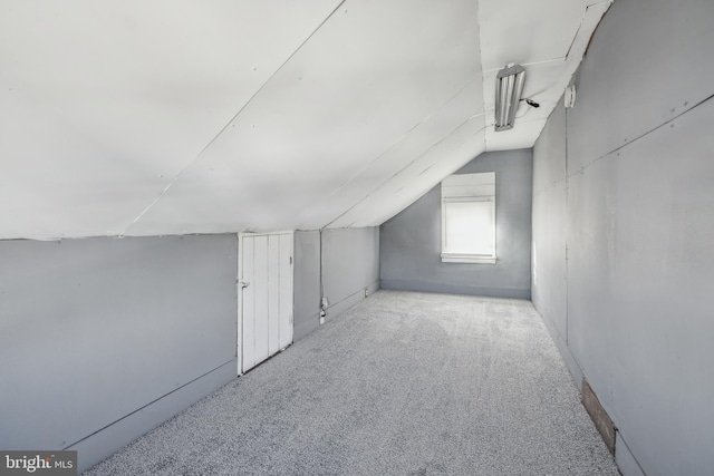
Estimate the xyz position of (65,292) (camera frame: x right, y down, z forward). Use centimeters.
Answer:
(-142, 27, 156)

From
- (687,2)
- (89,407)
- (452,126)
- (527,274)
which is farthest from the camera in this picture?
(527,274)

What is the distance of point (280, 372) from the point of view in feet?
8.95

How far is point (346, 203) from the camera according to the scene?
339 centimetres

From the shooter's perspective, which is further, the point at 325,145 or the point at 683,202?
the point at 325,145

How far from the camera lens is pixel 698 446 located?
106 centimetres

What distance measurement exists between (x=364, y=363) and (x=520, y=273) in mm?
3582

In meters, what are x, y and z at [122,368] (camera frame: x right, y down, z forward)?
(-1.32, 0.73, 1.80)

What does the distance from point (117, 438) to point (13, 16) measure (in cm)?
199

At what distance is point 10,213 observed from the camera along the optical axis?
122 cm

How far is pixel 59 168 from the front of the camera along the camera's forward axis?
3.73ft

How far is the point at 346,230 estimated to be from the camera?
472 centimetres

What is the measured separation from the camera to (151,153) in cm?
128

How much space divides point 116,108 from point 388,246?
529 centimetres

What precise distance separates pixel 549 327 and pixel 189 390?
3616mm

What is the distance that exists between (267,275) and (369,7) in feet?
7.63

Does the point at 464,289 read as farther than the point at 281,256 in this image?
Yes

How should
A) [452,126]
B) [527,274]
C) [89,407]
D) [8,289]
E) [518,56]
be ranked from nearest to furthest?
[8,289], [89,407], [518,56], [452,126], [527,274]

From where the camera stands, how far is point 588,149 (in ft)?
7.11

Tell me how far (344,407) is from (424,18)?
2308mm

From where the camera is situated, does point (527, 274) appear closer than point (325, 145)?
No

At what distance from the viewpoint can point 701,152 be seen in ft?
3.48

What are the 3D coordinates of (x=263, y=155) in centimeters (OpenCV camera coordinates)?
(-50, -44, 171)
